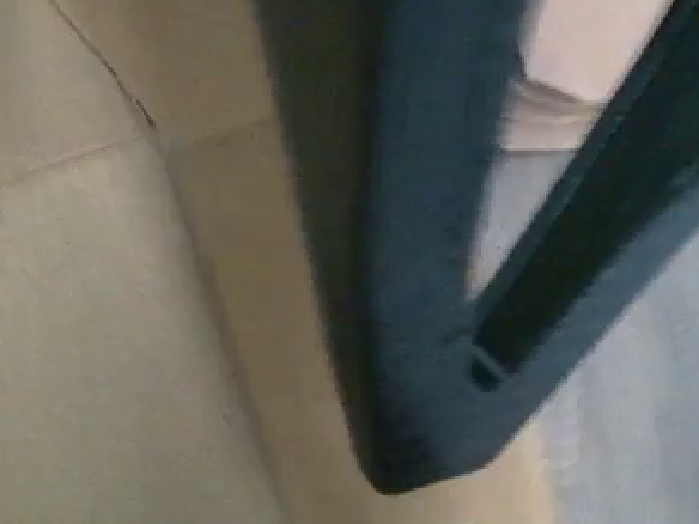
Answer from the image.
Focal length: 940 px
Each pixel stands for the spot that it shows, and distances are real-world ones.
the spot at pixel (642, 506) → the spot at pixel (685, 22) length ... 12.6 in
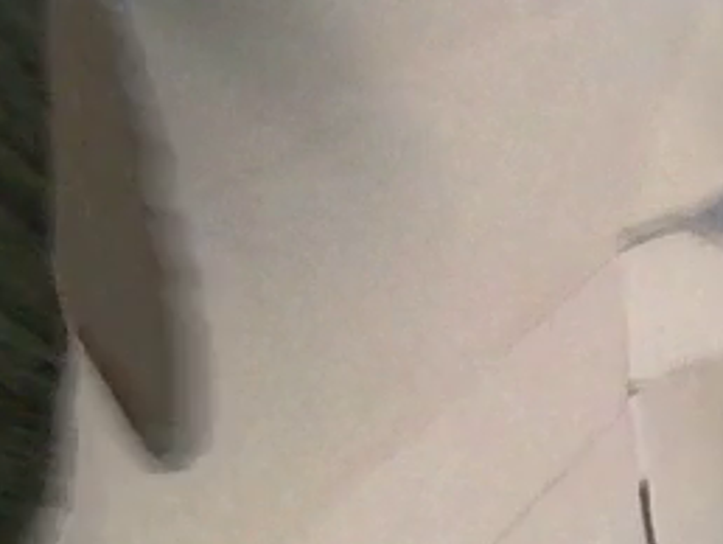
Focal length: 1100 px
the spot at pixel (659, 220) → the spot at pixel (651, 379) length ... 2.1 in
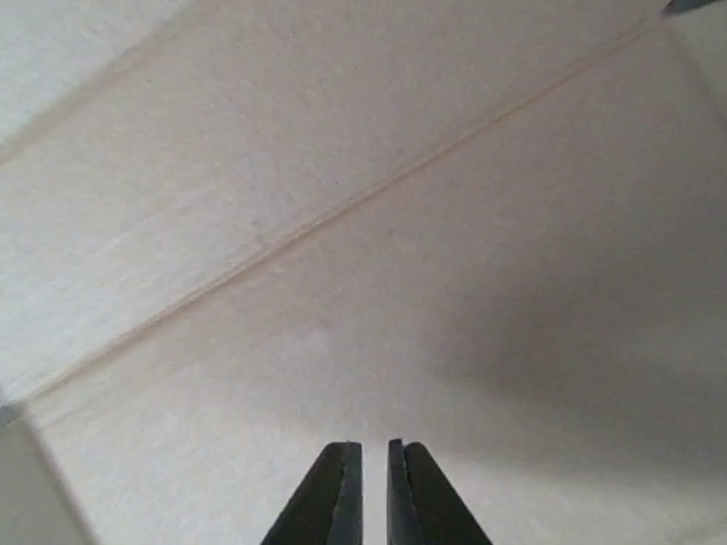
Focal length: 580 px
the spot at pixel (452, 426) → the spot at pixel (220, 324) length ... 2.5 in
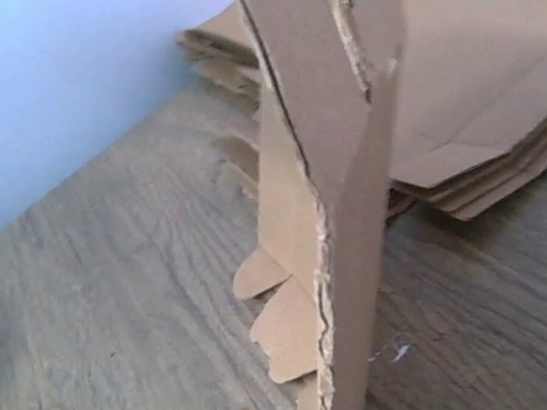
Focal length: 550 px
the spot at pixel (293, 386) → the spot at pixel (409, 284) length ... 3.6 in
